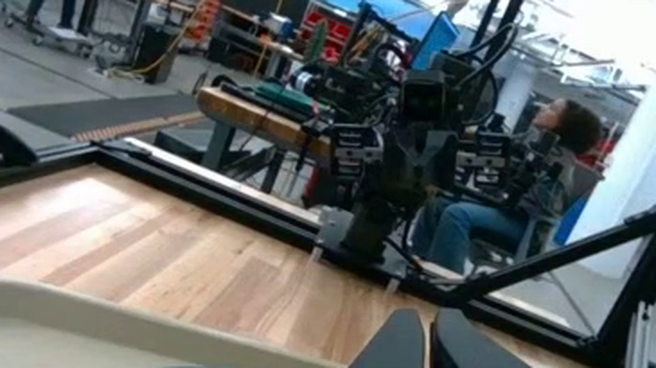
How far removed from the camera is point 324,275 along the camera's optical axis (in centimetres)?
71.2

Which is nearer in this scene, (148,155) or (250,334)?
(250,334)

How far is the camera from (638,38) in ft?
16.073

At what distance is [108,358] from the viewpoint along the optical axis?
404mm

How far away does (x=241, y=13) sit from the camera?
17.339ft

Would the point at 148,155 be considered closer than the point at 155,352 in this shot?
No

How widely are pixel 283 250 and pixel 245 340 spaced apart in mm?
299

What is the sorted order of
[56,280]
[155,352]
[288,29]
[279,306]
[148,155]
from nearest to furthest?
[155,352], [56,280], [279,306], [148,155], [288,29]

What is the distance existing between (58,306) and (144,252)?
0.606 ft

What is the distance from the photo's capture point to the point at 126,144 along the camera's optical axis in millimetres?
847

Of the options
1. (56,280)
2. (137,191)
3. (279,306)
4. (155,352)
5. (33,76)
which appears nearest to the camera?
(155,352)

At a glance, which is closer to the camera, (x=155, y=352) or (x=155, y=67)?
(x=155, y=352)

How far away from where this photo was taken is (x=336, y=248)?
76.0 centimetres

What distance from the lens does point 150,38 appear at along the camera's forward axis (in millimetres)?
5450

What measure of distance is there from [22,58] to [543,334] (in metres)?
4.632

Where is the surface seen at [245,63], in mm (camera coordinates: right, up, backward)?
(-734, 1079, -5507)

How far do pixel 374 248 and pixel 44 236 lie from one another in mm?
386

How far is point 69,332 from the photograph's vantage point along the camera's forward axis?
1.355 ft

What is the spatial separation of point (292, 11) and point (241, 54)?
620mm

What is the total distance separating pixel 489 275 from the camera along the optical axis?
0.745 meters

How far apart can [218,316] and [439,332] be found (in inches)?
18.28

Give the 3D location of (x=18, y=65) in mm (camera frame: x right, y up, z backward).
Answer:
(-2124, 806, -4324)

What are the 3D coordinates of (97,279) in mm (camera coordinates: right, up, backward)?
(-198, -83, -518)
